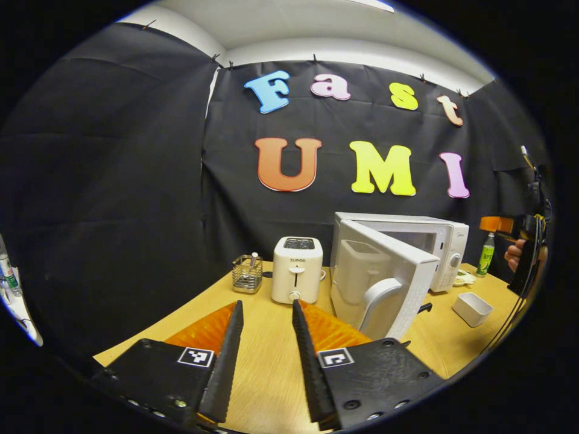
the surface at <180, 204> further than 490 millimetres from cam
yep
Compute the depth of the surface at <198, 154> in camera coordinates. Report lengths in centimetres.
Looks like 81.4 centimetres.
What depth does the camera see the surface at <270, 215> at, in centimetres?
The surface at <270, 215> sits about 89.5 centimetres away.
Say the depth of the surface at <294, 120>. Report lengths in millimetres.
I'd estimate 893 millimetres.
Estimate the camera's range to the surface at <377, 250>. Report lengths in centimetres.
Approximately 24.3 centimetres.
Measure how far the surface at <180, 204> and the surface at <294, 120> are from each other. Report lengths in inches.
Looks like 28.9 inches.
